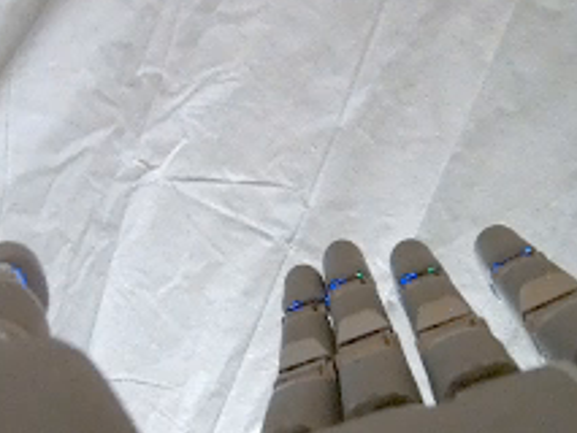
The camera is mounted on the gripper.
More than 100 cm between the camera and the point at (x=464, y=242)? (Y/N) N.
Is the distance from the camera to the point at (x=423, y=106) greater than the distance to the point at (x=33, y=120)? (Y/N) N.
What's the distance from my viewpoint to the point at (x=228, y=296), in centimetres? Tell me briefly. Roughly 67.9 cm.
Is the point at (x=483, y=177) set back farther from the camera than the point at (x=163, y=209)? (Y/N) N.
Is the point at (x=123, y=117) at less than 30 cm from the camera? (Y/N) N.
Measure how far the point at (x=464, y=242) and the point at (x=33, y=120) are from each other. (in centimetres) Tell me briefly. My estimate is 53.5 cm.
